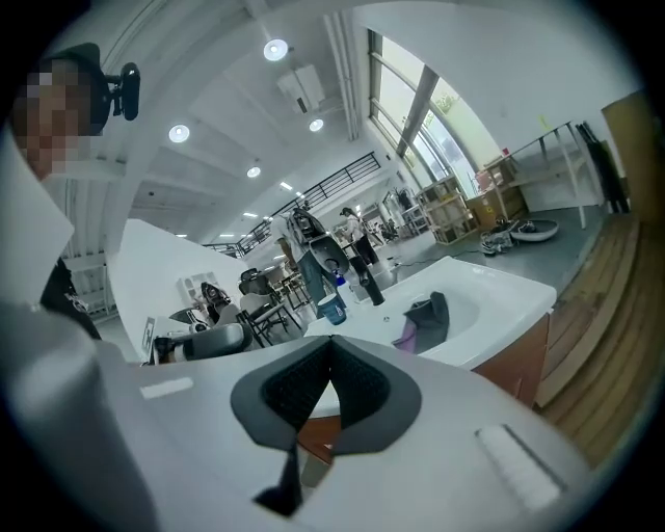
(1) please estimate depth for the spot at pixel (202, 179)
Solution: I'd say 4776 mm.
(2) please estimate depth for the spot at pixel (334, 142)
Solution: I'd say 6117 mm.
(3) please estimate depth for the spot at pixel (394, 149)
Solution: I'd say 4522 mm.
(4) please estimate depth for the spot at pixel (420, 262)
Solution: I'd say 2098 mm.
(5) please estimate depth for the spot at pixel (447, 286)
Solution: I'd say 376 mm.
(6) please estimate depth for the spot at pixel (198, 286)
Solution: I'd say 3046 mm.
